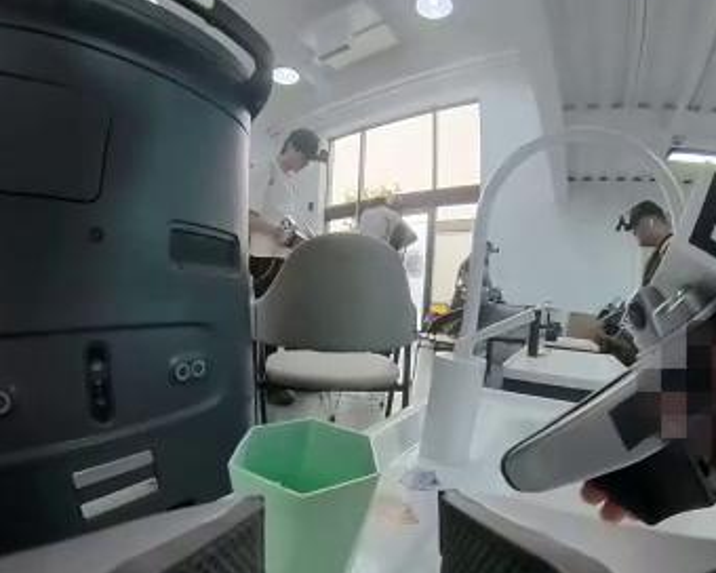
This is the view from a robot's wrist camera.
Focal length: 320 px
### Is point [580, 236] in front of point [220, 384], as seen from the camera?
[1] No
[2] Yes
[1]

### Does point [316, 102] or point [432, 453] sit farther from the camera?
[1] point [316, 102]
[2] point [432, 453]
[1]

### Please report the distance between the lens and point [580, 241].
[1] 8.5 feet
[2] 5.4 feet
[3] 21.1 feet
[4] 13.4 feet
[4]

### Of the two, point [121, 310] and point [523, 228], which one is farther back?
[1] point [523, 228]
[2] point [121, 310]
[1]

### What is the true 3D distance from point [432, 453] to point [580, 236]?
[1] 16.3 feet
[2] 9.4 feet
[1]

